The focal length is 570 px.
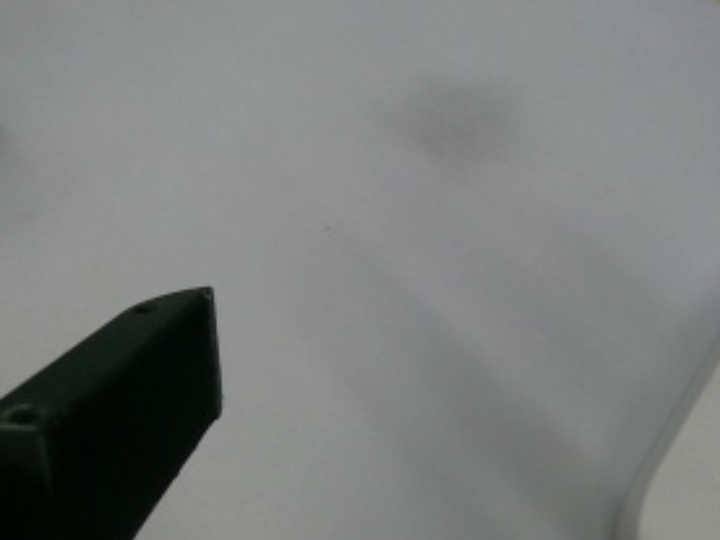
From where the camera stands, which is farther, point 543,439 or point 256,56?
point 256,56

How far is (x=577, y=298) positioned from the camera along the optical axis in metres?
0.22

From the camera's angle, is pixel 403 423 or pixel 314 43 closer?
pixel 403 423

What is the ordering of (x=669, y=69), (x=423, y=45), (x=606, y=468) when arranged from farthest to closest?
(x=423, y=45)
(x=669, y=69)
(x=606, y=468)

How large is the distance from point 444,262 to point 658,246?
91 mm

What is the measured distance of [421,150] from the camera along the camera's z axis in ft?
0.89

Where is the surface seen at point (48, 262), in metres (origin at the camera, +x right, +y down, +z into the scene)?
(-0.141, -0.004, 0.277)

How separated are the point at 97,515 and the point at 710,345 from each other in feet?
0.70

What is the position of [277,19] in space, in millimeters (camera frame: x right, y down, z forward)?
(-46, -145, 334)

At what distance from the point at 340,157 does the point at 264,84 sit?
0.07 metres

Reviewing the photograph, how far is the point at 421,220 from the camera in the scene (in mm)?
253

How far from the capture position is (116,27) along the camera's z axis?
35.2cm

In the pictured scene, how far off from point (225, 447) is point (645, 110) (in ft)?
0.79

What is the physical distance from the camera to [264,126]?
295mm

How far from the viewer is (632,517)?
0.17 m

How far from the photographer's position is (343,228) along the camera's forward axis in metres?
0.26

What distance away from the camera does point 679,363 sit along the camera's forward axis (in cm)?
20.2

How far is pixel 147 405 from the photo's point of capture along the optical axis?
0.08m

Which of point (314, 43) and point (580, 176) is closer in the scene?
point (580, 176)

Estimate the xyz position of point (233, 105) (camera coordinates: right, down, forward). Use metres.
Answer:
(-0.065, -0.086, 0.306)

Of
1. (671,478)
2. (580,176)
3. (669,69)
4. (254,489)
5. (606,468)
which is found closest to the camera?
(671,478)

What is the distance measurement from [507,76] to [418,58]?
49 millimetres

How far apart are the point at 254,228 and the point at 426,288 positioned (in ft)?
0.28
